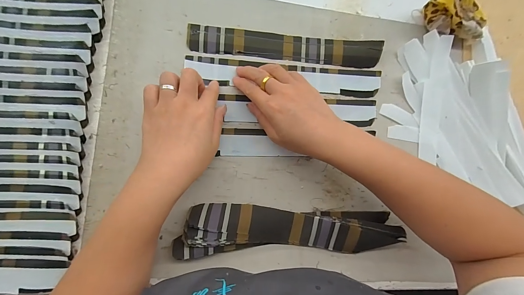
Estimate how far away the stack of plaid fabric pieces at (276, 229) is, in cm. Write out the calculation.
Edges: (174, 239), (404, 229)
Actual size ~ 27.9 cm
Size in pixels = sqrt((404 - 174)**2 + (239 - 229)**2) = 230 px
Focal length ~ 240 px
Distance from the camera = focal length * actual size / size in pixels = 240 * 27.9 / 230 = 29.1 cm
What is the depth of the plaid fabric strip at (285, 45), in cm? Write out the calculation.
Edges: (186, 37), (380, 56)
Actual size ~ 26.2 cm
Size in pixels = sqrt((380 - 186)**2 + (56 - 37)**2) = 195 px
Distance from the camera = focal length * actual size / size in pixels = 240 * 26.2 / 195 = 32.2 cm
